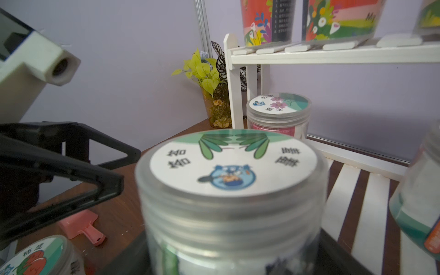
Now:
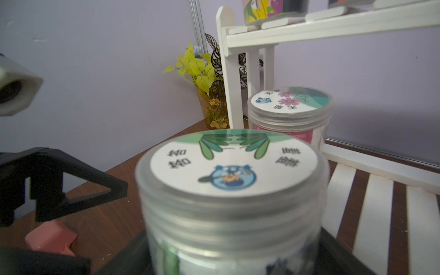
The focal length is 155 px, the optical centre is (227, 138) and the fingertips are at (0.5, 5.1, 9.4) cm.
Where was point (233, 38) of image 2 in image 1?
[236, 57]
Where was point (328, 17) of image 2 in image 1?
[298, 51]
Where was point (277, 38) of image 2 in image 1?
[267, 61]
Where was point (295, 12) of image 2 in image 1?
[281, 41]
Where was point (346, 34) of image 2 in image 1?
[309, 64]
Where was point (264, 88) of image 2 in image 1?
[261, 93]
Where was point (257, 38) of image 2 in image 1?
[253, 59]
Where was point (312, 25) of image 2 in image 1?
[289, 55]
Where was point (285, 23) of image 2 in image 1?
[271, 52]
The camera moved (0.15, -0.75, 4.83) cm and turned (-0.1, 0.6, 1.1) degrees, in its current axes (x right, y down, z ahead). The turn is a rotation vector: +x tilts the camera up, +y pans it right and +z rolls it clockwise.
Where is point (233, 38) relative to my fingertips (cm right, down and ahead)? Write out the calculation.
Match in image 1: (236, 57)
Lens distortion: small
Without the rotation = (236, 57) rotated by (0.1, -0.6, -1.1) degrees = (233, 57)
Parallax in y = 57 − 38 = 19 px
Pixels from centre = 57 − 138 = -81 px
Depth = (focal length × move down − pixels from centre × move ahead) ÷ parallax = (155 × (-0.75) − (-81) × 4.83) ÷ 19 = (-116.25 − (-391.23)) ÷ 19 = 274.98 ÷ 19 = 14.5 cm
Right of the camera ≈ 0.5 cm
Down from the camera ≈ -8.8 cm
Offset = (right, down, depth) − fingertips = (0.5, -8.8, 14.5) − (0.5, 5.1, 9.4) = (0.0, -13.9, 5.1) cm
Between the fingers? no
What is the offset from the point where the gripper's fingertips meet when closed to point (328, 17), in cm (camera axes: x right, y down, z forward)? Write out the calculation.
Match in image 1: (298, 51)
Lens distortion: small
Without the rotation = (298, 51) rotated by (0.1, -0.6, -1.1) degrees = (294, 50)
Parallax in x = 294 − 328 = -34 px
Pixels from centre = 294 − 227 = 67 px
Depth = (focal length × move right − pixels from centre × move ahead) ÷ parallax = (155 × 0.15 − 67 × 4.83) ÷ (-34) = (23.25 − 323.61) ÷ (-34) = -300.36 ÷ (-34) = 8.8 cm
Right of the camera ≈ 5.8 cm
Down from the camera ≈ -6.5 cm
Offset = (right, down, depth) − fingertips = (5.8, -6.5, 8.8) − (0.5, 5.1, 9.4) = (5.3, -11.6, -0.6) cm
Between the fingers? no
